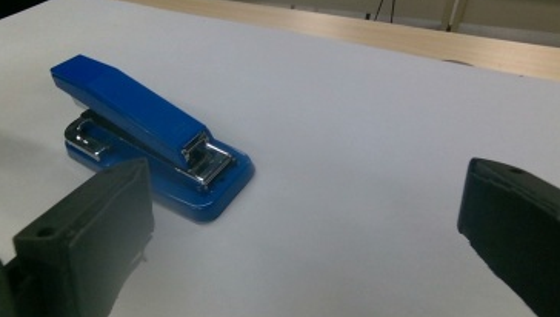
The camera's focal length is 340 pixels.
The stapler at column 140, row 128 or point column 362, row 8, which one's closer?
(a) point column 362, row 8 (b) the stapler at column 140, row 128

b

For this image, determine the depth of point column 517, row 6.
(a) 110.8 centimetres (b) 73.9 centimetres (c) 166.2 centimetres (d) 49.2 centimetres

a

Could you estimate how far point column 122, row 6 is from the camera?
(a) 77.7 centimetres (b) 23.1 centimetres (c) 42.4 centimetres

c

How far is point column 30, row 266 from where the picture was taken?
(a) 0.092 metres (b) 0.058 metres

b

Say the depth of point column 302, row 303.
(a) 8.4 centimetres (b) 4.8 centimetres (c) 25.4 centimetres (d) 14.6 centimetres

d

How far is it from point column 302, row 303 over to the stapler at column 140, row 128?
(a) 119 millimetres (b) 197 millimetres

a

